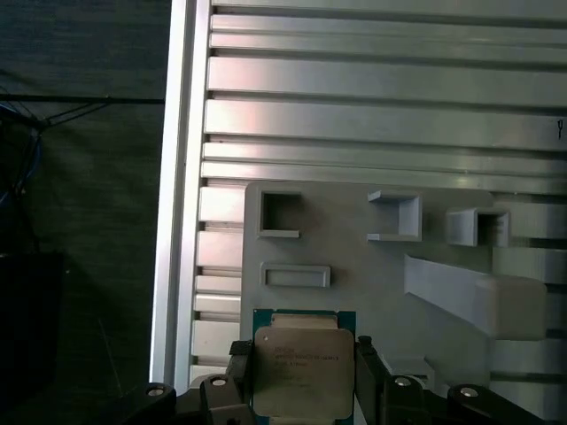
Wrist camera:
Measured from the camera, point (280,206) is 31 centimeters away.
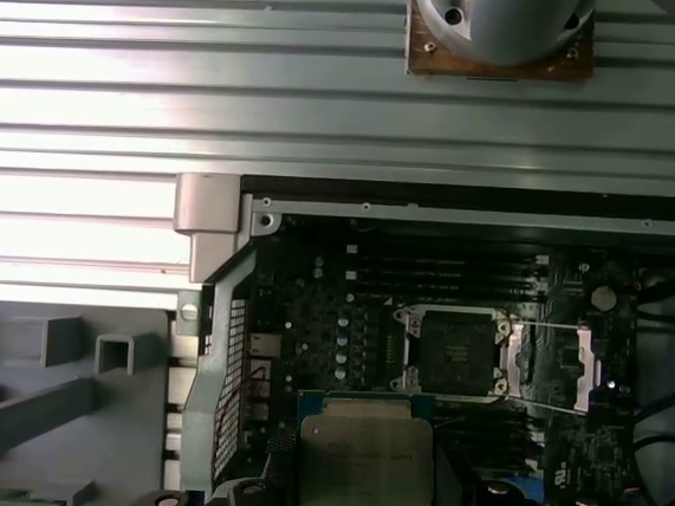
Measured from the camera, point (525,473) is 36 centimeters away.
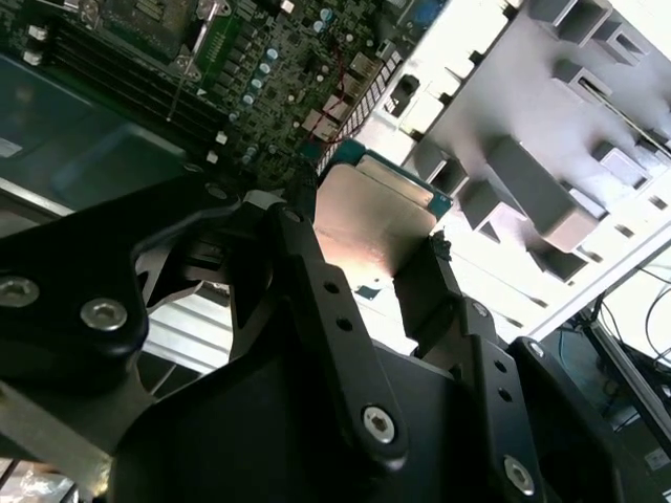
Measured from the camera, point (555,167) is 39 centimeters away.
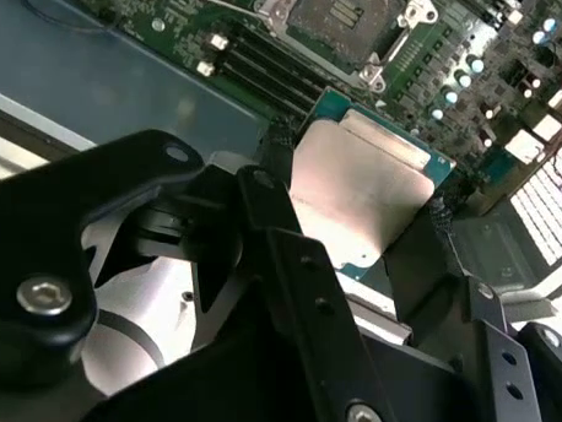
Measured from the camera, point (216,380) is 7 centimeters away.
